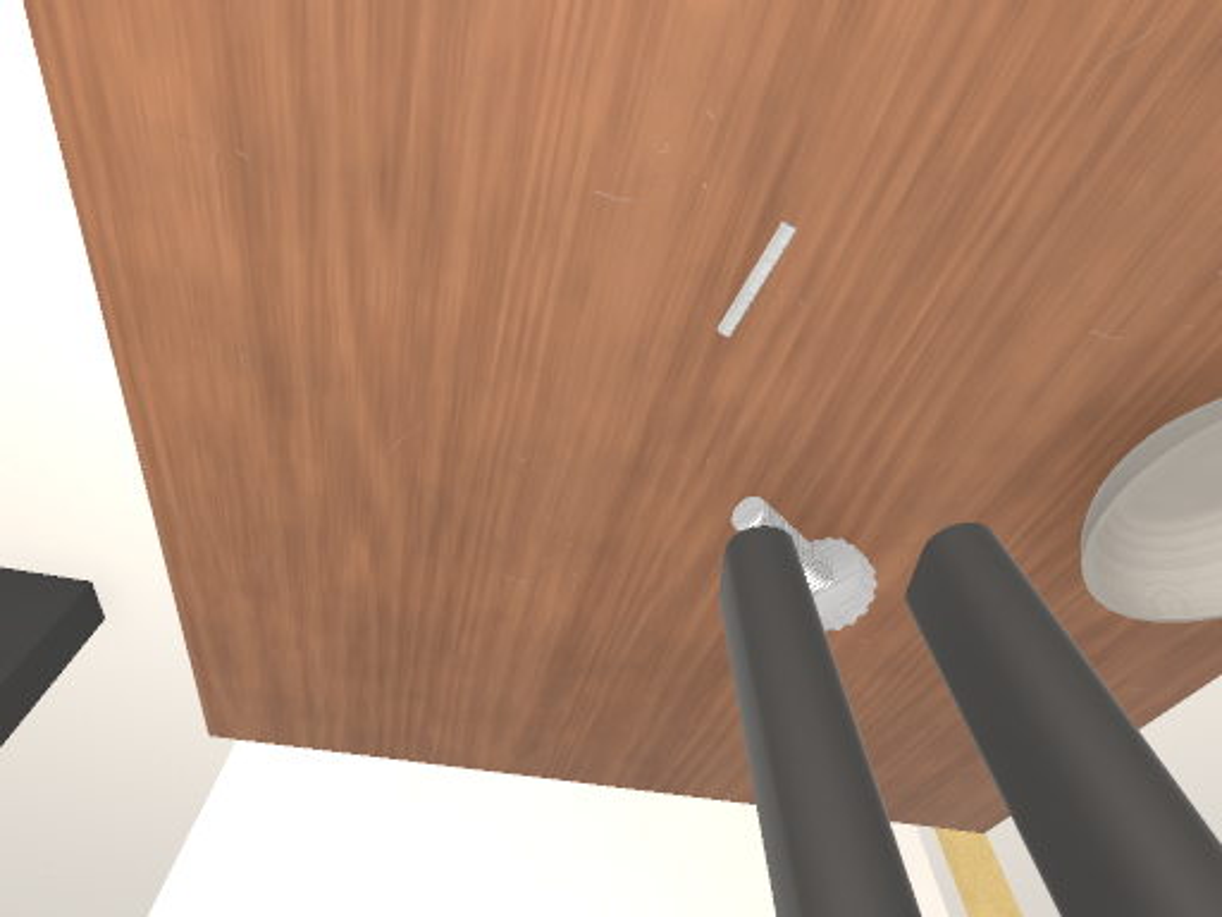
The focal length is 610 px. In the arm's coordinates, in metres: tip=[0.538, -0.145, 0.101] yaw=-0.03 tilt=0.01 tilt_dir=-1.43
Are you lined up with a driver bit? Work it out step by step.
Driver bit: at (757, 278)
Going straight down, the gripper lands at: (718, 252)
Offset right in the picture ≈ 0.015 m
Offset up in the picture ≈ -0.009 m
Picture right, in the arm's axes = (cos(yaw), sin(yaw)) = (cos(-0.03), sin(-0.03)) = (1.000, -0.030)
Picture up, in the arm's axes = (-sin(yaw), cos(yaw)) = (0.030, 1.000)
Move = offset right × picture right + offset up × picture up = 0.015 × (1.000, -0.030) + (-0.009) × (0.030, 1.000) = (0.015, -0.009) m
New position = tip + move = (0.538, -0.145) + (0.015, -0.009) = (0.553, -0.154) m
Length of the move = √(0.015² + (-0.009)²) = 0.017 m
Lined up (within 0.02 m)? 0.017 < 0.02, so yes
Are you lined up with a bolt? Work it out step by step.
Bolt: at (829, 576)
Going straight down, the gripper lands at: (718, 252)
Offset right in the picture ≈ 0.067 m
Offset up in the picture ≈ -0.158 m
Picture right, in the arm's axes = (cos(yaw), sin(yaw)) = (cos(-0.03), sin(-0.03)) = (1.000, -0.030)
Picture up, in the arm's axes = (-sin(yaw), cos(yaw)) = (0.030, 1.000)
Move = offset right × picture right + offset up × picture up = 0.067 × (1.000, -0.030) + (-0.158) × (0.030, 1.000) = (0.062, -0.160) m
New position = tip + move = (0.538, -0.145) + (0.062, -0.160) = (0.600, -0.305) m
Length of the move = √(0.062² + (-0.160)²) = 0.172 m
Lined up (within 0.02 m)? 0.172 ≥ 0.02, so no
